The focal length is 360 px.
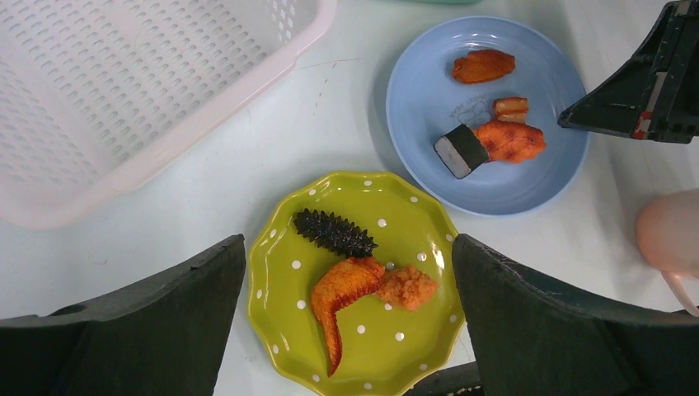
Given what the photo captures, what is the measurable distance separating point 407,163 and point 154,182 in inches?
9.13

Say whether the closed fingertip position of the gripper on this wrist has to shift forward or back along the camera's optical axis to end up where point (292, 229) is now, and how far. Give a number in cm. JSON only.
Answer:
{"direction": "forward", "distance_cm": 16.6}

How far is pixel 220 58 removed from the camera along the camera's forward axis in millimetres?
339

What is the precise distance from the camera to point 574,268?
0.346 meters

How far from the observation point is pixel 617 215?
35.9cm

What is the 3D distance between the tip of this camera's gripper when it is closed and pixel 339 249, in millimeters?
158

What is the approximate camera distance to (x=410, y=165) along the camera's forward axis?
33.5 centimetres

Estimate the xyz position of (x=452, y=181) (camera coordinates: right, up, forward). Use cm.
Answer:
(9.8, 1.7, 34.4)

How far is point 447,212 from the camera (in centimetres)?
34.2

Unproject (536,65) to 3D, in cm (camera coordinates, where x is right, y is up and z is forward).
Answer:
(19.2, 13.9, 36.7)

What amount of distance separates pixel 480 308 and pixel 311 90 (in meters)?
0.284

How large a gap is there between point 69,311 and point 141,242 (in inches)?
10.57

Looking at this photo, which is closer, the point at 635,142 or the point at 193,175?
the point at 193,175

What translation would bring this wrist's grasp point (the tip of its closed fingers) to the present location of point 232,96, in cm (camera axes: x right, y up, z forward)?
(-7.9, 8.8, 8.9)

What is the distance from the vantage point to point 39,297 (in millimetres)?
299

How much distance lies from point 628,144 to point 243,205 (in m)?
0.400

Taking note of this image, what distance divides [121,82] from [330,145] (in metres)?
0.202

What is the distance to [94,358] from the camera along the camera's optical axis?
63mm

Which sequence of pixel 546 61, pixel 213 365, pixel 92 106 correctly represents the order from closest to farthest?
1. pixel 213 365
2. pixel 92 106
3. pixel 546 61

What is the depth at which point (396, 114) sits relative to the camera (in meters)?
0.349

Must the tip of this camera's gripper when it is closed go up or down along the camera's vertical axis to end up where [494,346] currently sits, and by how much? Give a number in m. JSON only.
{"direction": "down", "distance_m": 0.026}

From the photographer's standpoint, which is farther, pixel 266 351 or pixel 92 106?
pixel 92 106

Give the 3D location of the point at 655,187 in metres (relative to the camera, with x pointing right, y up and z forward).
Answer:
(0.318, 0.011, 0.367)

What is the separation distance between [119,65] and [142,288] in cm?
32.5

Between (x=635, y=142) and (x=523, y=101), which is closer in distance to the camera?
(x=523, y=101)

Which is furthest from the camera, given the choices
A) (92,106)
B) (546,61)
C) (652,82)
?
(546,61)

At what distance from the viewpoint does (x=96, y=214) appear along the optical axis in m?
0.313
